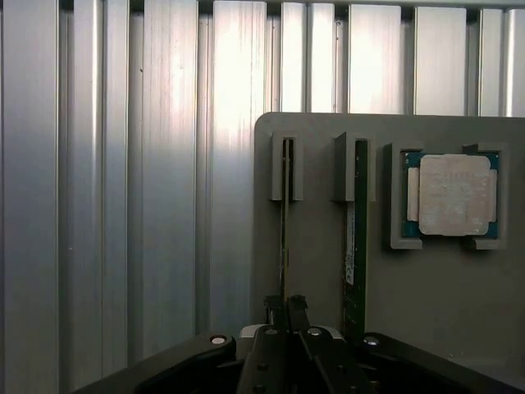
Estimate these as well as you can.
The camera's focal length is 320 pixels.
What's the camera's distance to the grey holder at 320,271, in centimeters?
18.2 centimeters

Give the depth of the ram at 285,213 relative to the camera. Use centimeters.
16.2 centimeters

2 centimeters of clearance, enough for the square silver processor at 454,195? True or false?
False

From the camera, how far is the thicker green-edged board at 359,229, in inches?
6.4 inches

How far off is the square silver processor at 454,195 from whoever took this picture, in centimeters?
17.0 centimeters

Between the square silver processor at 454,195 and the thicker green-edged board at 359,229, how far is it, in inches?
2.2 inches

